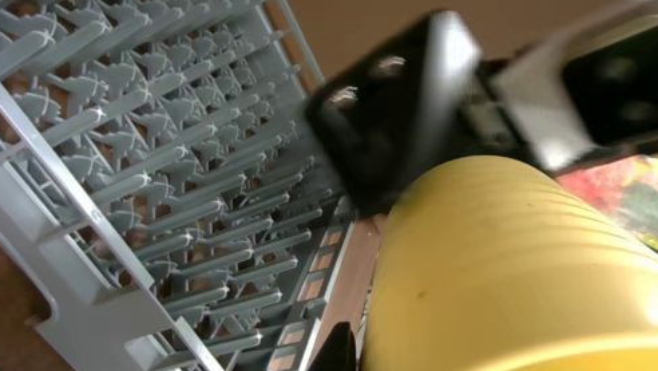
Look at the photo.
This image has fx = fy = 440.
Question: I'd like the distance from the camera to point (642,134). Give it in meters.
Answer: 0.153 meters

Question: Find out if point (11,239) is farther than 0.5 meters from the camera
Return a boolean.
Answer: false

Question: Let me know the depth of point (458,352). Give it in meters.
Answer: 0.054 meters

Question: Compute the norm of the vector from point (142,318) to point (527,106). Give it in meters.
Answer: 0.259 meters

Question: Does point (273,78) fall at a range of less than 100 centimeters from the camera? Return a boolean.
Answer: true

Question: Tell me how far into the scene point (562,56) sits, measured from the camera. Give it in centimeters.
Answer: 15.7 centimeters

